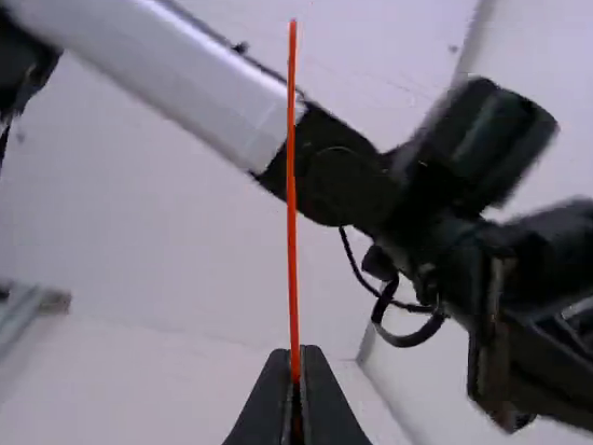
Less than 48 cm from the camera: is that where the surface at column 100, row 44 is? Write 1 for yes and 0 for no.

1

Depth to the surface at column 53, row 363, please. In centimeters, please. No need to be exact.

The depth is 63 cm.

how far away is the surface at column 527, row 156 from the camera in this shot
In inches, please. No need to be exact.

Around 9 in.

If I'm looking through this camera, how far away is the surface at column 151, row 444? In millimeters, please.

The camera is 543 mm from the surface at column 151, row 444.

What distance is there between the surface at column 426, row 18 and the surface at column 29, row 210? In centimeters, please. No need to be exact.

I get 83 cm.

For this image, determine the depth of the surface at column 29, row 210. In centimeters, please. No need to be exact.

Roughly 74 cm from the viewpoint.

